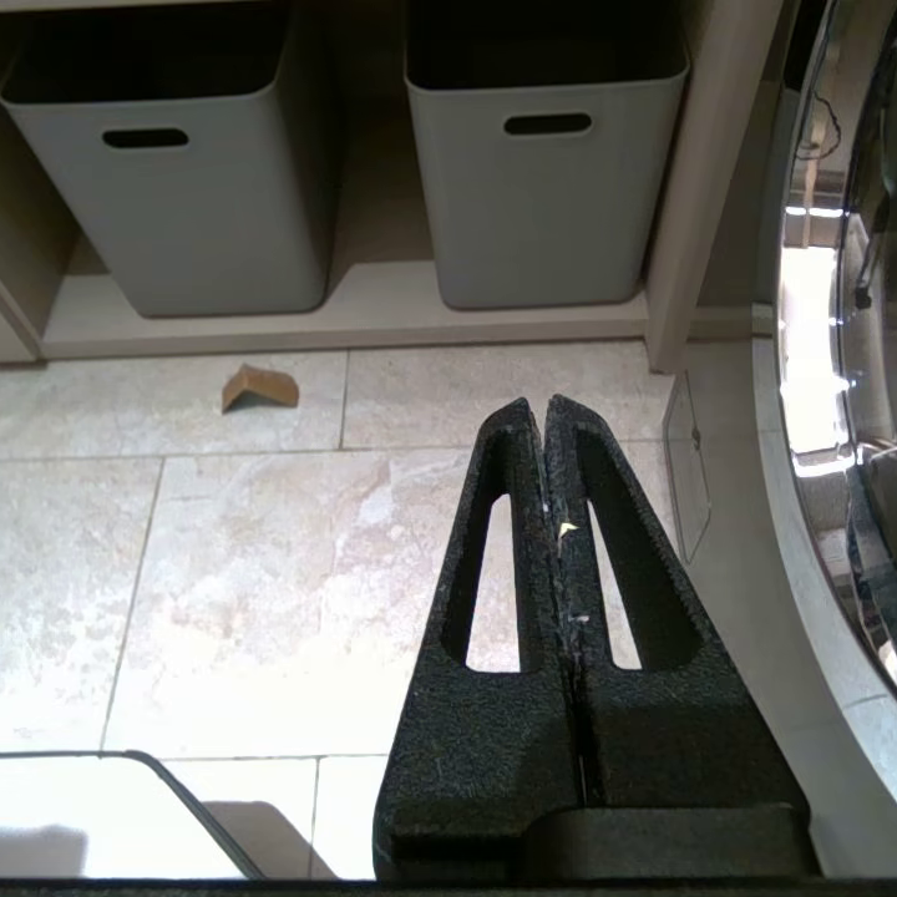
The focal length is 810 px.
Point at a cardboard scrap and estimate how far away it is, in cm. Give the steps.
Position in the image: (257, 381)
Endpoints: (223, 389), (296, 383)
Apparent span = sqrt((296 - 223)^2 + (389 - 383)^2) = 73 px
Actual span ≈ 8.2 cm
Distance from the camera = focal length * actual span / apparent span = 810 * 8.2 / 73 = 91.0 cm
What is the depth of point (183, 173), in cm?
78.1
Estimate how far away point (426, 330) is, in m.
0.953
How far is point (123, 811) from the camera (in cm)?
47.2
